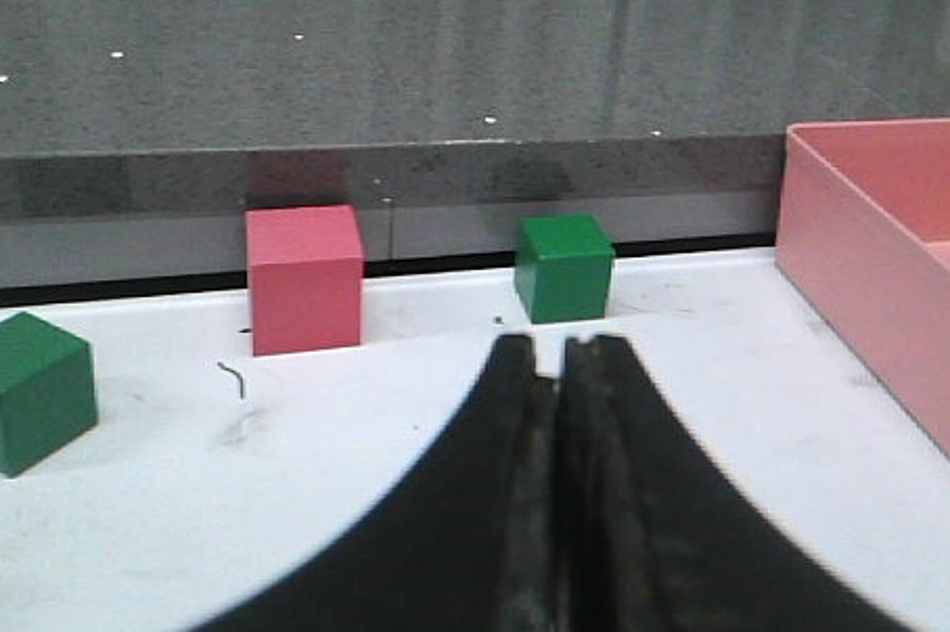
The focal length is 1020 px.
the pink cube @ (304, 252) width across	5.8 cm
